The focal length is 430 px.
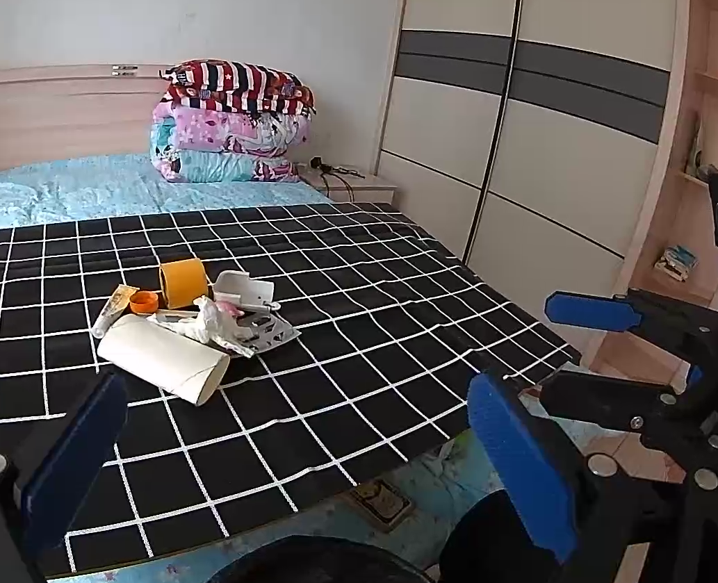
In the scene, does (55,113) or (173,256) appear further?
(55,113)

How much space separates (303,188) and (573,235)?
1228 mm

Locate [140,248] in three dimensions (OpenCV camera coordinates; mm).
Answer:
(-271, -51, 481)

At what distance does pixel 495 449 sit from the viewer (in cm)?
9.9

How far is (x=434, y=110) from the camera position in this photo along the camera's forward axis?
2.18 meters

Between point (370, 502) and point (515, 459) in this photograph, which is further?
point (370, 502)

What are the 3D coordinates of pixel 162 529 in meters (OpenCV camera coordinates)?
(-0.110, 0.146, 0.206)

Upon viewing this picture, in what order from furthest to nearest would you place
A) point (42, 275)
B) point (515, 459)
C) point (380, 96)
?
point (380, 96), point (42, 275), point (515, 459)

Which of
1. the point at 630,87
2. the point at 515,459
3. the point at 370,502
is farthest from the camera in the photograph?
the point at 630,87

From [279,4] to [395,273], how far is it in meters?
1.92

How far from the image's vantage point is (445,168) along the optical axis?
7.233 feet

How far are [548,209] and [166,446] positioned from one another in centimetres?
187.8

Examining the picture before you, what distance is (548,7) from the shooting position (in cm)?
150.9

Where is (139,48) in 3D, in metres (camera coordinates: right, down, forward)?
(-0.977, -1.109, 1.522)

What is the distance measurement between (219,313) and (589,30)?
6.318 ft

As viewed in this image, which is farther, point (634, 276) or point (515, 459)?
point (634, 276)

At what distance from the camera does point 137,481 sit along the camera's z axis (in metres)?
0.23

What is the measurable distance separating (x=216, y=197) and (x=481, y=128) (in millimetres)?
1337

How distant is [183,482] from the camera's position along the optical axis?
242 mm

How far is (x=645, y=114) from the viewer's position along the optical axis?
4.327ft

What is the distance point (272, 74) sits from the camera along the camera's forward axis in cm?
164.2

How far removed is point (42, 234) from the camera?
0.45 m

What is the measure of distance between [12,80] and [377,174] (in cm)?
213.6
